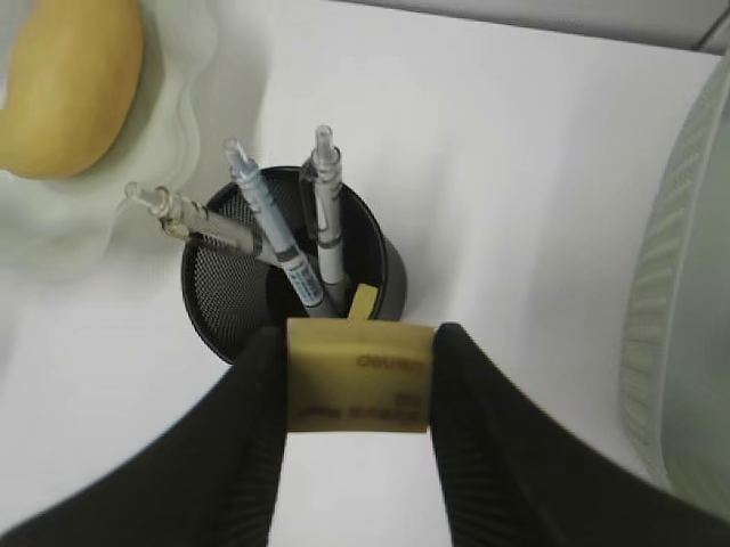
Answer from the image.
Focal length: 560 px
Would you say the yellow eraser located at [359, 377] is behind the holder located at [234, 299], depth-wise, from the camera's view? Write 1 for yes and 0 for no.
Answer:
0
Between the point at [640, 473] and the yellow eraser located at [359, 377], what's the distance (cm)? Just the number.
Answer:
21.7
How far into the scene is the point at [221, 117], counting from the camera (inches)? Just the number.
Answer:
12.9
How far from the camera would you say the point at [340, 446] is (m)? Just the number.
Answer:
0.287
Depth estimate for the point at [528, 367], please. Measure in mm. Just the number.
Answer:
278
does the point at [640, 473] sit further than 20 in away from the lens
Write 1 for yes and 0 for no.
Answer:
0
